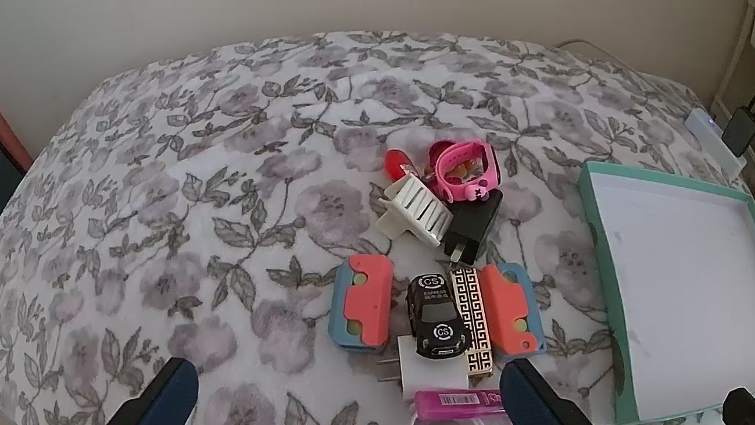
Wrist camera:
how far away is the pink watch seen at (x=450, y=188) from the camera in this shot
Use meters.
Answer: ~0.245 m
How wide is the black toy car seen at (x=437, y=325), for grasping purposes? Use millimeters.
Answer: ~30 mm
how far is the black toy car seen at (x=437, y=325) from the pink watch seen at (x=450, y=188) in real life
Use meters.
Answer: ~0.100 m
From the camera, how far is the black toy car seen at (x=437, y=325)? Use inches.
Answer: ~8.0 in
